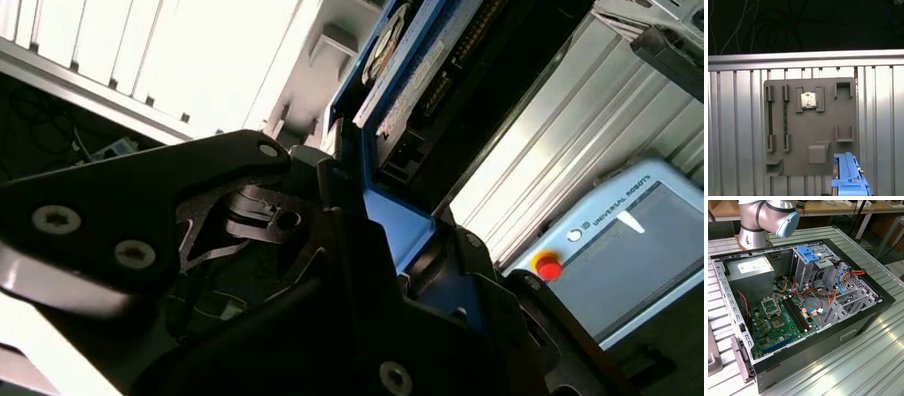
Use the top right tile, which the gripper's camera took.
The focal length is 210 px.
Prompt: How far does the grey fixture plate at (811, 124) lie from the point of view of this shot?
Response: I'd say 46.7 cm.

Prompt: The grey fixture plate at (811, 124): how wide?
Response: 20.1 cm wide.

